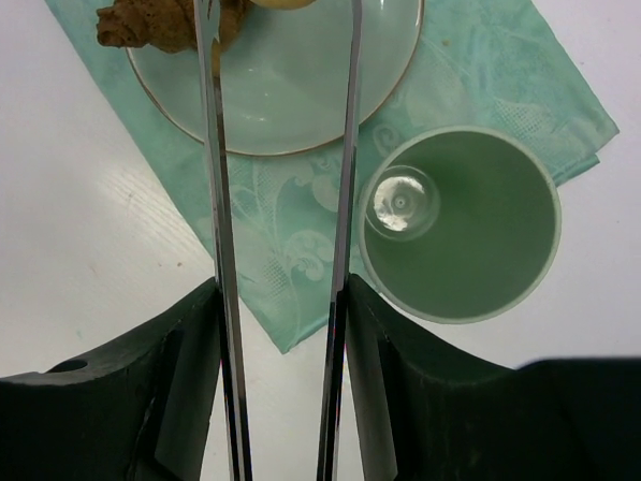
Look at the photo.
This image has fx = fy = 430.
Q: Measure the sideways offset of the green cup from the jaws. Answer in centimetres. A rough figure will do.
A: right 11 cm
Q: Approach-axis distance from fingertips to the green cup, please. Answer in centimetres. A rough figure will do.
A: 9 cm
